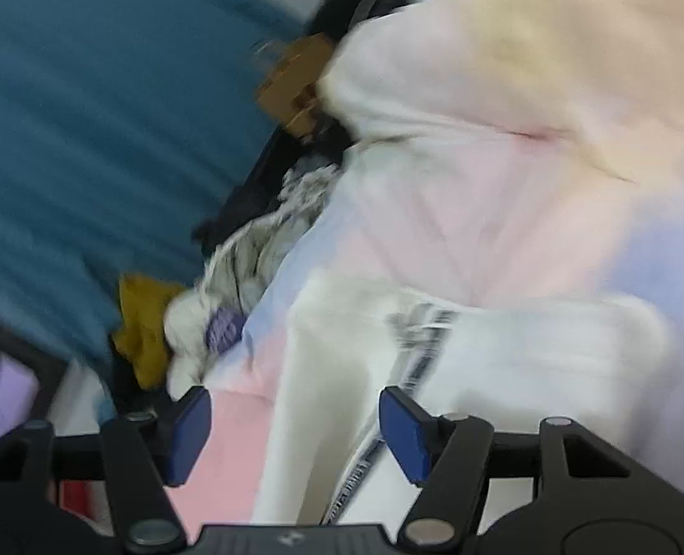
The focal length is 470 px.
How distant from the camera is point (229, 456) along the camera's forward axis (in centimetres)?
36.6

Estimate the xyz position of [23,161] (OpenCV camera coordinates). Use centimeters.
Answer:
(-101.2, -38.4, 123.1)

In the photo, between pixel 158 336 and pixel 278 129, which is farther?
pixel 278 129

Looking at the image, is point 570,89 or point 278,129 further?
point 278,129

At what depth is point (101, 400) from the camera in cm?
126.8

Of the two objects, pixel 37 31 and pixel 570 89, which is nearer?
pixel 570 89

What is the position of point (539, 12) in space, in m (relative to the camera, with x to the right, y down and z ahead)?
(0.127, -0.164, 0.241)

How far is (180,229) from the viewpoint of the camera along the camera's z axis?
1451 mm

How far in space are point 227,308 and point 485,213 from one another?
2.441 ft

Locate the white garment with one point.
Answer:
[349,374]

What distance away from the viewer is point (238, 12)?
4.875ft

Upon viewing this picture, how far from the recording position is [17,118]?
1.22 meters

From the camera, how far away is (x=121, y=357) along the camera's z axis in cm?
115.8

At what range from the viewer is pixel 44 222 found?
126.9 centimetres

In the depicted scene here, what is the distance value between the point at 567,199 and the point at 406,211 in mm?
136

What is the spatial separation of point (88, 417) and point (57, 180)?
809mm

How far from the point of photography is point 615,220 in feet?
0.71

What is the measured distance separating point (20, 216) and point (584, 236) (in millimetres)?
1531
